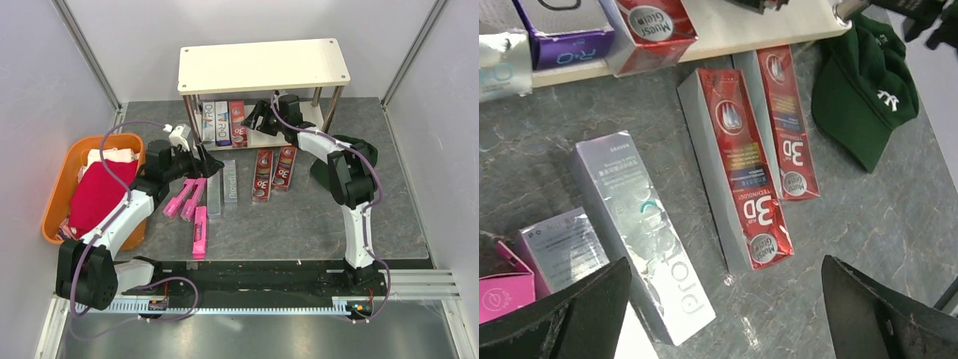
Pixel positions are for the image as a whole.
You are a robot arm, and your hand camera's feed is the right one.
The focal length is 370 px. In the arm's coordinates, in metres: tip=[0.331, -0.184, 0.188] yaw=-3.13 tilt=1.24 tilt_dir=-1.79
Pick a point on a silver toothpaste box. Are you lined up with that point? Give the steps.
Silver toothpaste box: pixel (644, 238)
Going straight down, the gripper lands at: (604, 298)
Gap right in the picture ≈ 0.016 m
Gap up in the picture ≈ 0.044 m
Picture right, in the arm's axes = (cos(yaw), sin(yaw)) = (cos(-3.13), sin(-3.13)) = (-1.000, -0.012)
Picture up, in the arm's axes = (-sin(yaw), cos(yaw)) = (0.012, -1.000)
Move = gap right × picture right + gap up × picture up = 0.016 × (-1.000, -0.012) + 0.044 × (0.012, -1.000) = (-0.015, -0.044) m
Target = tip + move = (0.331, -0.184) + (-0.015, -0.044) = (0.316, -0.228) m
Length of the move = √((-0.015)² + (-0.044)²) = 0.046 m
Lined up (within 0.02 m)? 0.046 ≥ 0.02, so no
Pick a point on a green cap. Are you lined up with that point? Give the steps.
Green cap: pixel (865, 87)
Going straight down, the gripper lands at: (604, 298)
Gap right in the picture ≈ 0.300 m
Gap up in the picture ≈ 0.285 m
Picture right, in the arm's axes = (cos(yaw), sin(yaw)) = (cos(-3.13), sin(-3.13)) = (-1.000, -0.012)
Picture up, in the arm's axes = (-sin(yaw), cos(yaw)) = (0.012, -1.000)
Move = gap right × picture right + gap up × picture up = 0.300 × (-1.000, -0.012) + 0.285 × (0.012, -1.000) = (-0.297, -0.289) m
Target = tip + move = (0.331, -0.184) + (-0.297, -0.289) = (0.034, -0.473) m
Length of the move = √((-0.297)² + (-0.289)²) = 0.414 m
Lined up (within 0.02 m)? 0.414 ≥ 0.02, so no
